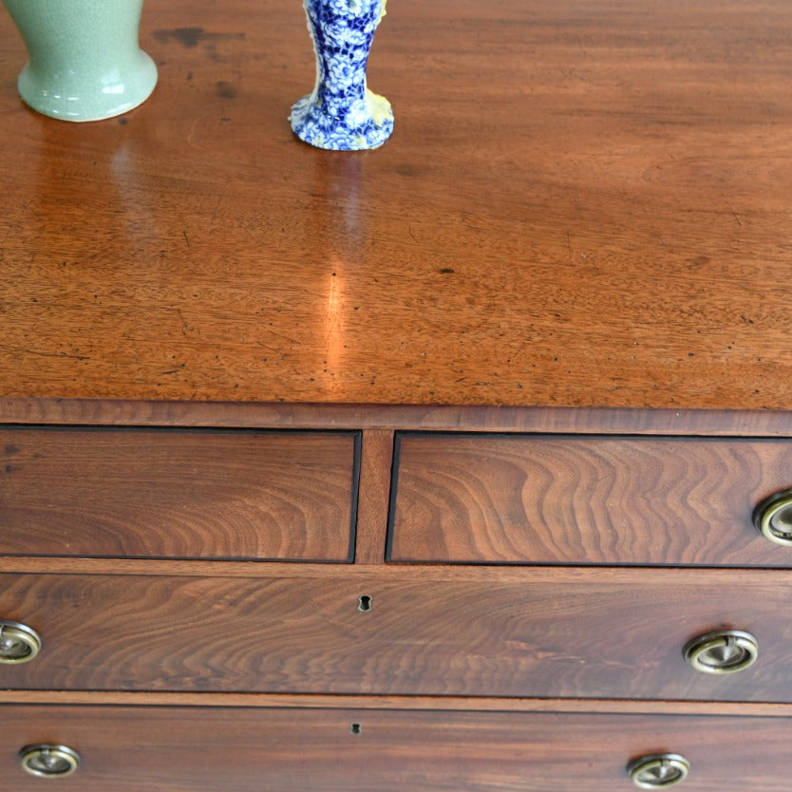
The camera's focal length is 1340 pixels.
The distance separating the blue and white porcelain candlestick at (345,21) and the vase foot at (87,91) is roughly 206 mm.
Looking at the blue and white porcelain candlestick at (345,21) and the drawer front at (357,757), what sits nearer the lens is the blue and white porcelain candlestick.
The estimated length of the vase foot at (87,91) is 97 mm.
